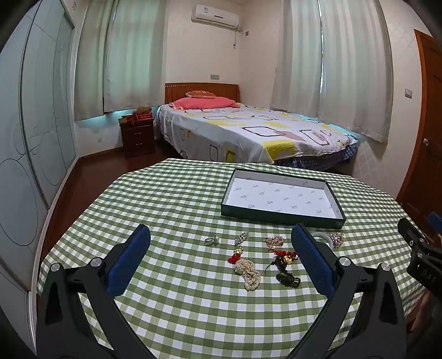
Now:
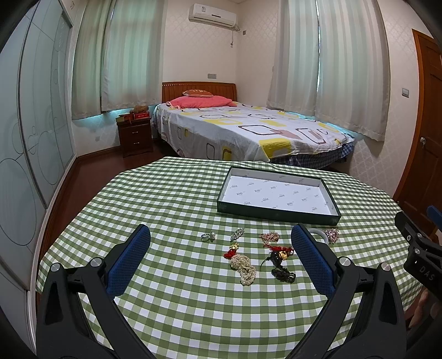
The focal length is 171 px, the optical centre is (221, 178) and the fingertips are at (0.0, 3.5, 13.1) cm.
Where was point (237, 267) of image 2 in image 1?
[241, 272]
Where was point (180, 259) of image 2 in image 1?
[183, 264]
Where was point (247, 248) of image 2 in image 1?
[251, 252]
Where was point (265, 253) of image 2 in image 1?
[270, 258]
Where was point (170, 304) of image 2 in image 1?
[173, 309]
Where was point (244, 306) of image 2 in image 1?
[248, 311]
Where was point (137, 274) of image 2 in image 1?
[139, 278]
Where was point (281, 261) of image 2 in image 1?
[286, 266]
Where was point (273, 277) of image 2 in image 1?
[278, 282]
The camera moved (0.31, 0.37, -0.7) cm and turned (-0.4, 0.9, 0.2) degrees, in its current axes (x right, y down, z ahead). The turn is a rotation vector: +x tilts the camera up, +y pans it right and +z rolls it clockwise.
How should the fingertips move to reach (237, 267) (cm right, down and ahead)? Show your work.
Match in image 1: (241, 272)
Lens distortion: too large to triangulate
Estimated depth ≈ 27.6 cm
Right of the camera ≈ 2.8 cm
Down from the camera ≈ 16.1 cm
Offset = (right, down, depth) − fingertips = (2.8, 16.1, 27.6) − (0.0, 3.5, 13.1) = (2.8, 12.6, 14.5) cm
If I closed now, would that point be between the fingertips? no
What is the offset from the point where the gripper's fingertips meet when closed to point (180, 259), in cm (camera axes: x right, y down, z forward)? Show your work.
Match in image 1: (183, 264)
Lens distortion: too large to triangulate
Estimated depth ≈ 29.1 cm
Right of the camera ≈ -7.8 cm
Down from the camera ≈ 15.5 cm
Offset = (right, down, depth) − fingertips = (-7.8, 15.5, 29.1) − (0.0, 3.5, 13.1) = (-7.8, 12.0, 16.0) cm
If I closed now, would that point be between the fingertips? no
